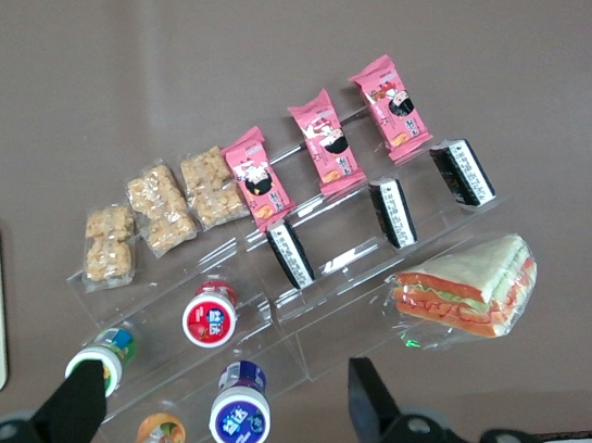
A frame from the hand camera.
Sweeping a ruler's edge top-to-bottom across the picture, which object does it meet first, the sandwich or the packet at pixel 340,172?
the packet

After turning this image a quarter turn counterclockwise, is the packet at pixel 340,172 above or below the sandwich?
below

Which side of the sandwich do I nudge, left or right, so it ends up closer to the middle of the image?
right

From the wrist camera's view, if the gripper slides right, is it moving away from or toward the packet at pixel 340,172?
toward

